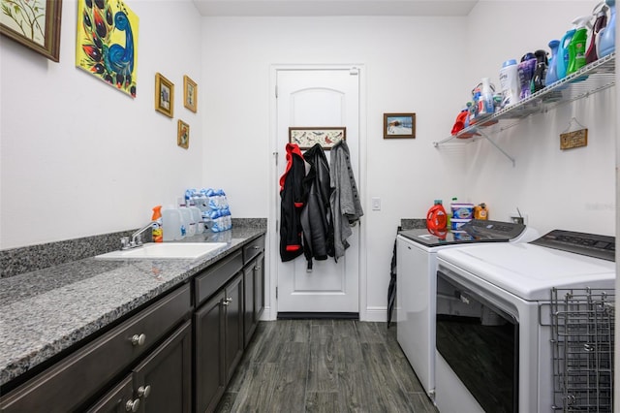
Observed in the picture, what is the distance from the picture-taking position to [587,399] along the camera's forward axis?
772mm

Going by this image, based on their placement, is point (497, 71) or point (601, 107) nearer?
point (601, 107)

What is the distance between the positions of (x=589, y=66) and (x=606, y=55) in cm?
6

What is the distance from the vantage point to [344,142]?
2.35 m

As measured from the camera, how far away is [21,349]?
445mm

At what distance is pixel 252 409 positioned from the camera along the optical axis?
1.40 meters

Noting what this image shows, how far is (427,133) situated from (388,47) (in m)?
0.87

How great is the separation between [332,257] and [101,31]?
2.13 m

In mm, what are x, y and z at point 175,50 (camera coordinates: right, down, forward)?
(-1026, -1189, 2016)

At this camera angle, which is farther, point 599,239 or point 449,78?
point 449,78

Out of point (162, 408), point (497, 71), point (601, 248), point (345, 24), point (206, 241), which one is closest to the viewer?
point (162, 408)

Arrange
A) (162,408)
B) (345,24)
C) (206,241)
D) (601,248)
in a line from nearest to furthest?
(162,408) < (601,248) < (206,241) < (345,24)

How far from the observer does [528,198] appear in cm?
169

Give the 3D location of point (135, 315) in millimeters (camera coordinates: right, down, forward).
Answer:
(-484, 302, 730)

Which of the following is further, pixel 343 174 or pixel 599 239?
pixel 343 174

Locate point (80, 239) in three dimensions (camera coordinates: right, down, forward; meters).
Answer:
(-1.00, 0.15, 1.16)

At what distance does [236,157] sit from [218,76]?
0.78m

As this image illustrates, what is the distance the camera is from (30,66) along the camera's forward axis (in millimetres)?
981

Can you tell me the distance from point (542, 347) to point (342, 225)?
158cm

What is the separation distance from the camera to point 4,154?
90 centimetres

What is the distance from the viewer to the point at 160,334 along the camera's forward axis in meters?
0.84

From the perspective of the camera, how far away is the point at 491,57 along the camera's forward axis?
209 centimetres

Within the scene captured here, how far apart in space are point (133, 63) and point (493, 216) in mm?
2660
